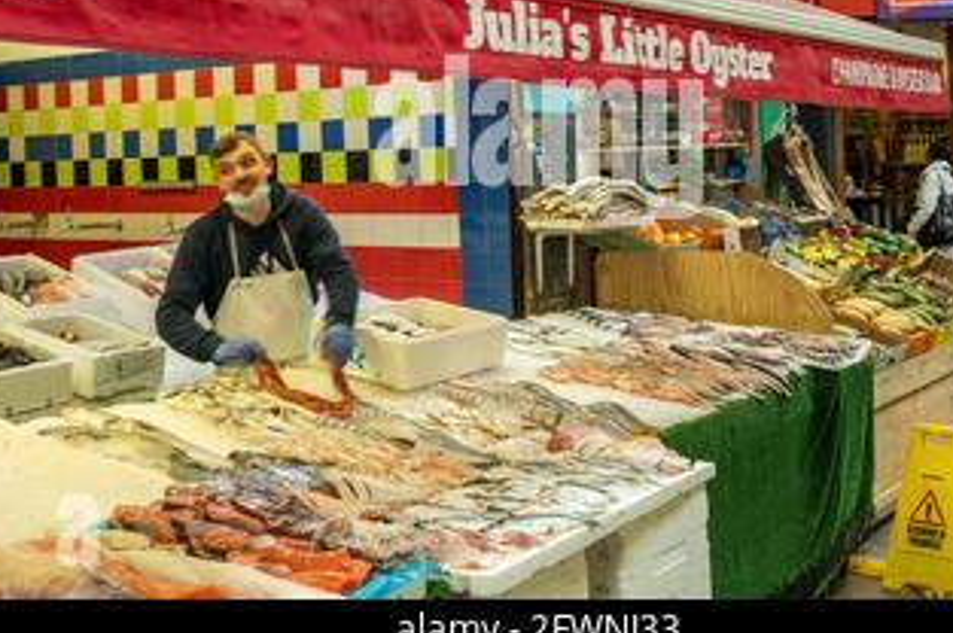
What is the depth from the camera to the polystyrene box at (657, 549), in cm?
335.9
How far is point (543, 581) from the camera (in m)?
2.927
